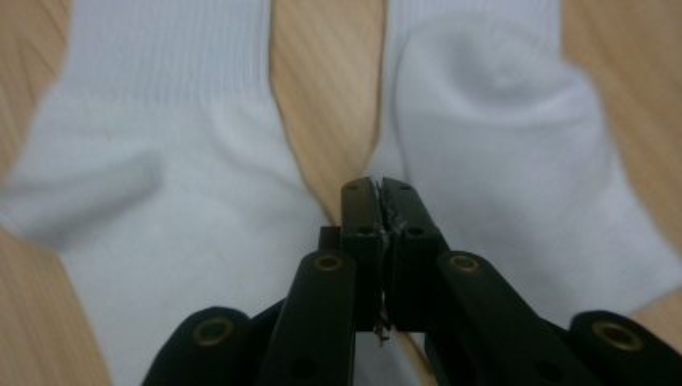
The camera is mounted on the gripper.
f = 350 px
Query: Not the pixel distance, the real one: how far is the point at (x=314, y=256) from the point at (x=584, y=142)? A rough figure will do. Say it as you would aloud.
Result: One hundred twenty millimetres
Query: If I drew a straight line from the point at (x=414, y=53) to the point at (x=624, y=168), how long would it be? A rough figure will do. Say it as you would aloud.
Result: Ninety-three millimetres
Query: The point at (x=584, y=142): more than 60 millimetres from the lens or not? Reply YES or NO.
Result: YES
